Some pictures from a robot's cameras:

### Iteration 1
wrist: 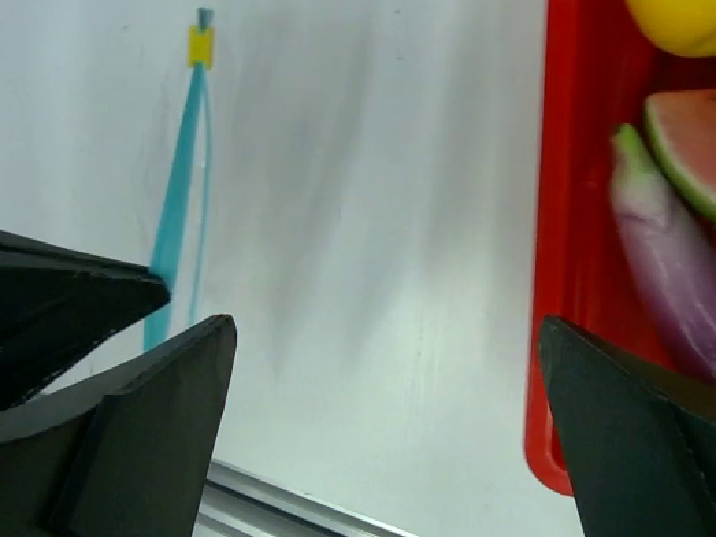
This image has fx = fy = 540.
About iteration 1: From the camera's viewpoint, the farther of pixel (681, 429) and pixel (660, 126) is pixel (660, 126).
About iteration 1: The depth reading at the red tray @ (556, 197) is 225 mm.

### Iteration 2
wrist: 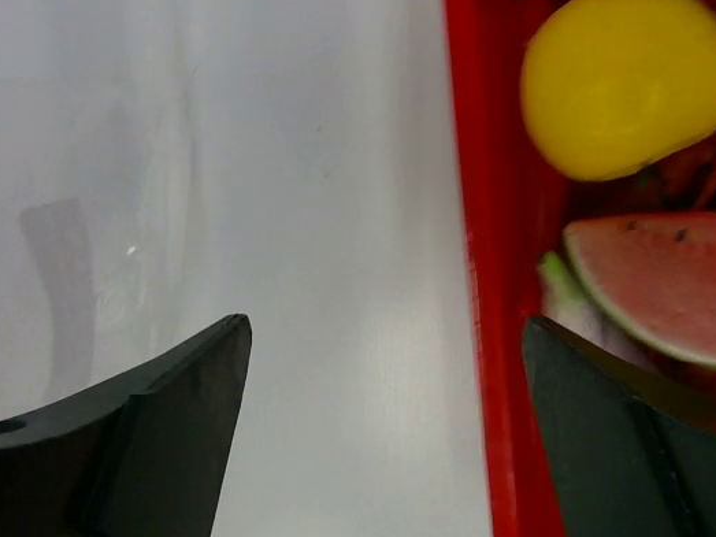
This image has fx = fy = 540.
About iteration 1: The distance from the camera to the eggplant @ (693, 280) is 220 mm.

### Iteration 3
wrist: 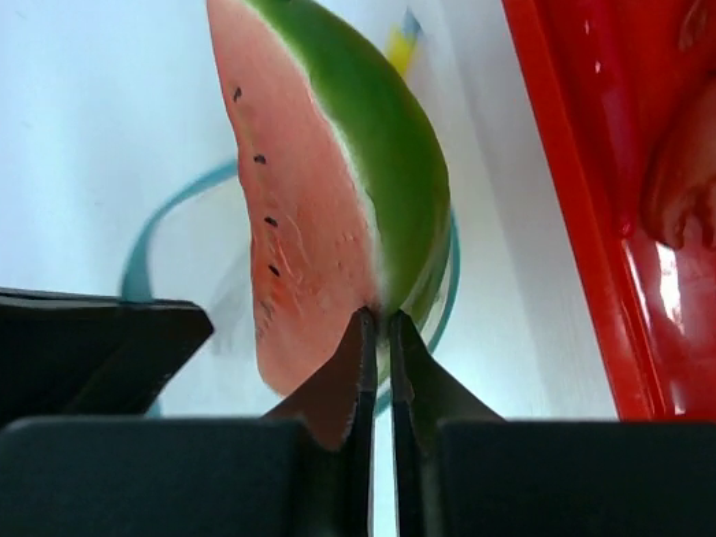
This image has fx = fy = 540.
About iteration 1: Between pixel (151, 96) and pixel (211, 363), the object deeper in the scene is pixel (151, 96).
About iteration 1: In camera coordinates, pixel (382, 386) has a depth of 366 mm.
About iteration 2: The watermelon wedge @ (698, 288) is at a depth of 204 mm.
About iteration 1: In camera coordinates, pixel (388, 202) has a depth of 348 mm.
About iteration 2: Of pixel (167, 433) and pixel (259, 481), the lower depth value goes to pixel (167, 433).
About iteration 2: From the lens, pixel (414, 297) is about 329 mm away.
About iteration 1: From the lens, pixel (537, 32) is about 293 mm away.
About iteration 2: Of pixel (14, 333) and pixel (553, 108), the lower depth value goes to pixel (553, 108).
